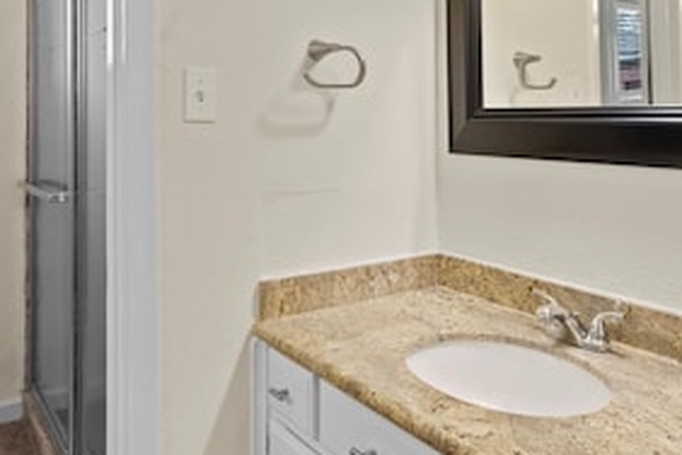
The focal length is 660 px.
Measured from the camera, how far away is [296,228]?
61.7 inches

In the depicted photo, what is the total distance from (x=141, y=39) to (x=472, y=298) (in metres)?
0.99

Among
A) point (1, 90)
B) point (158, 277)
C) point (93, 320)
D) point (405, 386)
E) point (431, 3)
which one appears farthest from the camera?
point (1, 90)

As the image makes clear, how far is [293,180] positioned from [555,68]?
0.65 metres

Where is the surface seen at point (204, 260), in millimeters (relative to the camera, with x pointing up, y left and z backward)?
(-59, 290, -1465)

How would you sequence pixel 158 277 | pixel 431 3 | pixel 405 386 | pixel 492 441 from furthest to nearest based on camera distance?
pixel 431 3
pixel 158 277
pixel 405 386
pixel 492 441

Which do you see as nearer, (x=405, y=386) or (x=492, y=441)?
(x=492, y=441)

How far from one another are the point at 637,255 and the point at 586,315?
0.58 feet

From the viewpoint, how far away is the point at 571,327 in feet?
4.39

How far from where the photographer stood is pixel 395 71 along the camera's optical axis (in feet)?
5.44

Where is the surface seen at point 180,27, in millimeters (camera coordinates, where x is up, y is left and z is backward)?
(425, 337, -1351)

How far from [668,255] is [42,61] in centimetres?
226

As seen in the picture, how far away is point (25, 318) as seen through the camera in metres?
2.79

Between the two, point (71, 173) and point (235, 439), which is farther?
point (71, 173)

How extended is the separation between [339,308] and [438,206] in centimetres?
39

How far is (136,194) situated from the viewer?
1365 millimetres

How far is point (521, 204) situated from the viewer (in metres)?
1.53

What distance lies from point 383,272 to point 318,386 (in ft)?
1.39

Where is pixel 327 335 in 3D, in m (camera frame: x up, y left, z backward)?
(-0.21, 0.02, -1.43)

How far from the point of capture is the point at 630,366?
1242 millimetres

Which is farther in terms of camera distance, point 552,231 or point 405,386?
point 552,231

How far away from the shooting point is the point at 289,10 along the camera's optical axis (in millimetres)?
1470

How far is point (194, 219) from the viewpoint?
1.44 meters
